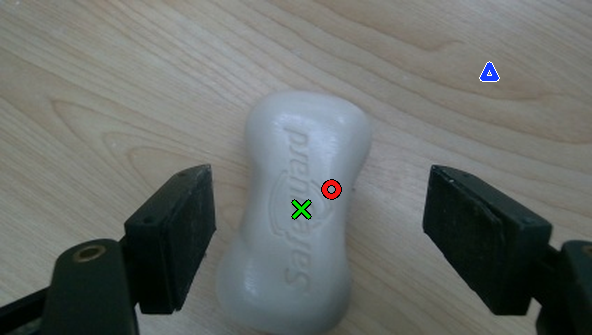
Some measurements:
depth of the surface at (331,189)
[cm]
10.9 centimetres or so.
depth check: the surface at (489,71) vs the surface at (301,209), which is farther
My answer is the surface at (489,71).
